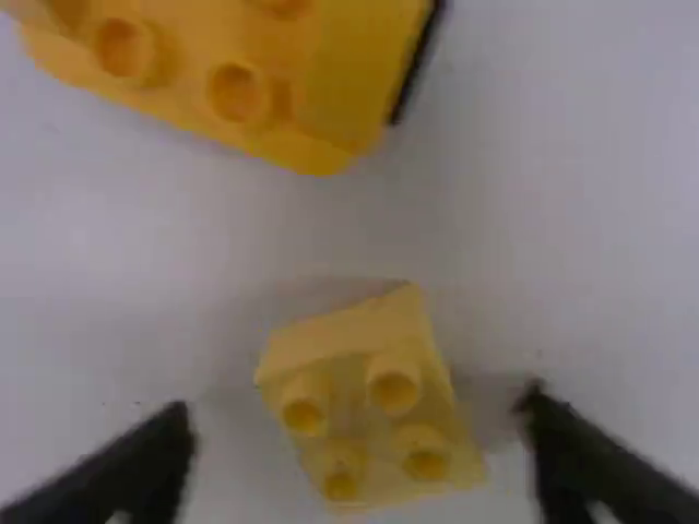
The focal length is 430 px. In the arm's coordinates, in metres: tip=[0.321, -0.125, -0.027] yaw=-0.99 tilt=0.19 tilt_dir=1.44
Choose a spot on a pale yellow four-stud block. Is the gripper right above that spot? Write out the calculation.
Pale yellow four-stud block: at (368, 403)
Where the gripper would land: (361, 420)
Gap right in the image ~ 0.003 m
Gap up in the image ~ 0.018 m
Image right, in the arm's axes = (cos(yaw), sin(yaw)) = (cos(-0.99), sin(-0.99)) = (0.549, -0.836)
Image up, in the arm's axes = (-sin(yaw), cos(yaw)) = (0.836, 0.549)
Move = gap right * image right + gap up * image up = 0.003 * (0.549, -0.836) + 0.018 * (0.836, 0.549) = (0.017, 0.007) m
New position = tip + move = (0.321, -0.125) + (0.017, 0.007) = (0.338, -0.118) m
Distance to move = sqrt(0.017**2 + 0.007**2) = 0.018 m
Lined up (within 0.02 m)? 0.018 < 0.02, so yes
